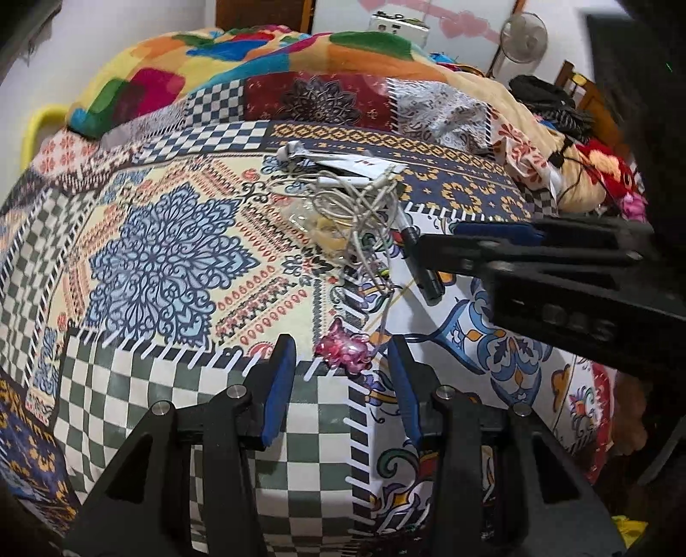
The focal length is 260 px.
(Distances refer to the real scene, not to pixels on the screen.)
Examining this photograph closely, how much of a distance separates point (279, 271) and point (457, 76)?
432 mm

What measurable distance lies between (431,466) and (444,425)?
6.7 cm

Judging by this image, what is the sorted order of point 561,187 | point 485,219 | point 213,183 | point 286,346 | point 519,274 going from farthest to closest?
point 561,187 > point 485,219 > point 213,183 > point 286,346 > point 519,274

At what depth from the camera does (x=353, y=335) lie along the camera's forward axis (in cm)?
13.3

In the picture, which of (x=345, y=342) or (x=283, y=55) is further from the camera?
(x=283, y=55)

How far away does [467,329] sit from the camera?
144 mm

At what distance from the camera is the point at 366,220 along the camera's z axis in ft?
0.514

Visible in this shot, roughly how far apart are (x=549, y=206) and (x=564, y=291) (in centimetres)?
31.3

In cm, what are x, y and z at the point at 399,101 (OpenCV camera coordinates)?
(7.5, -23.7, 29.4)

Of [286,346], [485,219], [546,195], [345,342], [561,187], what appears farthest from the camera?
[561,187]

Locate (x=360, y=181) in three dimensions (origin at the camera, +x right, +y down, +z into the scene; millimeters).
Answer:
(10, -57, 151)

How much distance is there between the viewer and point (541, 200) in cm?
27.0

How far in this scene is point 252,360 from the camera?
0.118 metres

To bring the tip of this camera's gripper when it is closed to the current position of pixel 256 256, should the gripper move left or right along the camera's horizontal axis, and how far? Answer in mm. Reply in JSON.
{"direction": "left", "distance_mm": 52}

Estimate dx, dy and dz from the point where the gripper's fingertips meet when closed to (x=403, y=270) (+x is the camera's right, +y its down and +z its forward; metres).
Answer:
(0.037, -0.038, 0.029)

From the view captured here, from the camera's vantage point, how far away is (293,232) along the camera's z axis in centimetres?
16.3

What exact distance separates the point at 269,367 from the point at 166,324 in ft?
0.245

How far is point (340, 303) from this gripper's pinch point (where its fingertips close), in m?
0.023

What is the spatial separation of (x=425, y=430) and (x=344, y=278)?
0.101m

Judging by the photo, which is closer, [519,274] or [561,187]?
[519,274]

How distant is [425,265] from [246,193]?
13.4 cm

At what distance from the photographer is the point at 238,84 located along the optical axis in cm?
27.4

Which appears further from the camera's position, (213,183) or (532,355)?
(213,183)

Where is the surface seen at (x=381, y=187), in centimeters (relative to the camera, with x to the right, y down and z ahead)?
(2.3, -5.3, 15.0)

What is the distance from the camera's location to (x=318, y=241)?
0.159 metres

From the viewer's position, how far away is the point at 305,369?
12.1 cm

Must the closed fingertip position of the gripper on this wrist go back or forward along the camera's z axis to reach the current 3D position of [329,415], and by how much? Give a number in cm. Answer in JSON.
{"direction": "back", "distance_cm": 2.0}
